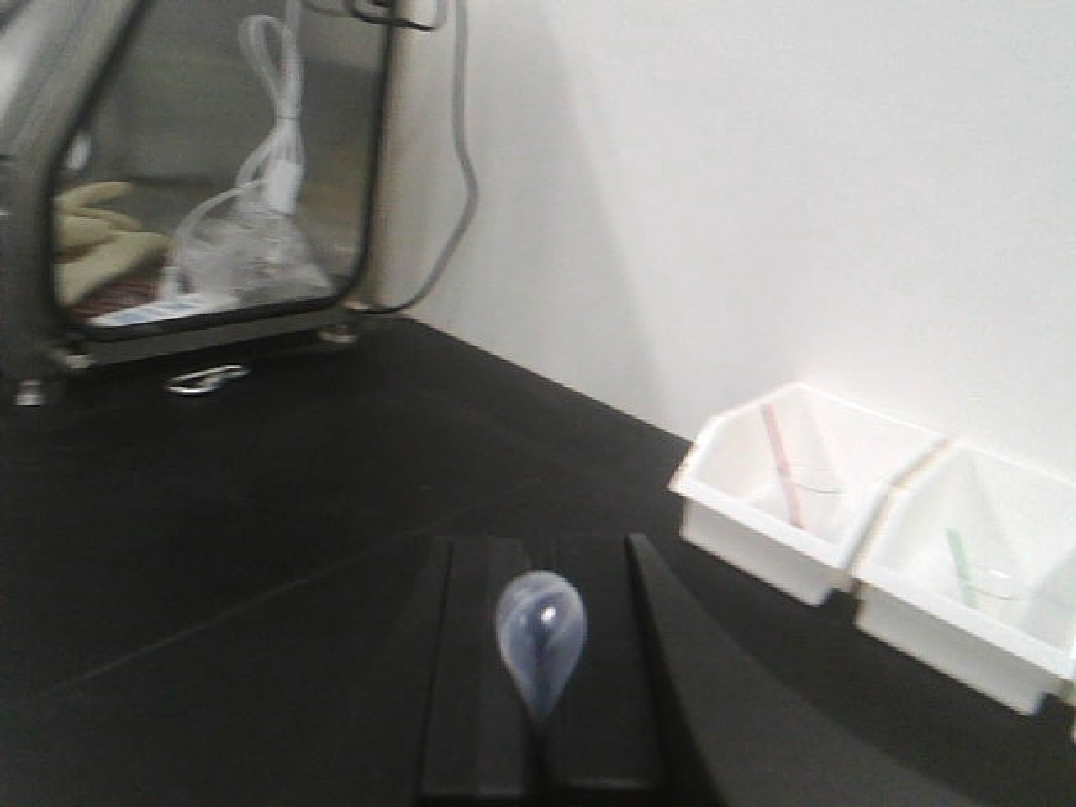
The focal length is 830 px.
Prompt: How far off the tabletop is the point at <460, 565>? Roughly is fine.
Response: Its height is 0.31m.

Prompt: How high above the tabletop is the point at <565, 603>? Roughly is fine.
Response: Its height is 0.31m.

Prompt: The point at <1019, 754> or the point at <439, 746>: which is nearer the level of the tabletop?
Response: The point at <1019, 754> is lower.

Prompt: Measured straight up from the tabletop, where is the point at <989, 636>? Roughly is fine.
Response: It's 0.06m up.

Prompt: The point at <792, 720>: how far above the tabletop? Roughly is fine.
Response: It's 0.32m up.

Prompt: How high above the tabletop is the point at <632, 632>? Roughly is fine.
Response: It's 0.31m up.

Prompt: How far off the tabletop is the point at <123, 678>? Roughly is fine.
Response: Its height is 0.00m.

